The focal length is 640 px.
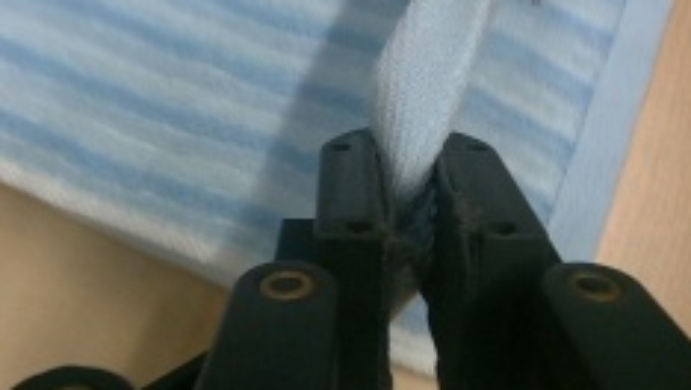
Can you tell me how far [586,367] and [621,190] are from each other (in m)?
0.120

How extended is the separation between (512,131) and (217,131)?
76mm

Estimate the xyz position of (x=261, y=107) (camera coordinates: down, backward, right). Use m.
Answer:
(-0.022, -0.164, -0.022)

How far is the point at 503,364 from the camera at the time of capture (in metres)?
0.083

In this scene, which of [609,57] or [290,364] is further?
[609,57]

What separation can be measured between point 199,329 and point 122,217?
3.3cm

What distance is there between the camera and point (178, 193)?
15.6cm

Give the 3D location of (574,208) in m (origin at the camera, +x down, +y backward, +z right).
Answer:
(0.003, -0.165, 0.059)

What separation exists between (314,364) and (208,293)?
0.101 metres

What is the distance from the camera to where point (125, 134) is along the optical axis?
0.159 m

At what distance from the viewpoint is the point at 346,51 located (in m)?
0.171

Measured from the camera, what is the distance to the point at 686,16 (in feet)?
0.614

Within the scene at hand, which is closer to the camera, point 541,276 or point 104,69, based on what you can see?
point 541,276

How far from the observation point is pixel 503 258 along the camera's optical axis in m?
0.080

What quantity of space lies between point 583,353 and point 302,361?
28mm

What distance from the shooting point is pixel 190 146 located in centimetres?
16.0

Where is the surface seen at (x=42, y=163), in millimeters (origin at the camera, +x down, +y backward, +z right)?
(-8, -155, -74)

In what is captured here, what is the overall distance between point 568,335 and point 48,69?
0.473 ft

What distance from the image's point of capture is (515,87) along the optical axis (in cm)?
16.8

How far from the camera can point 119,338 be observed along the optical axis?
0.155 m
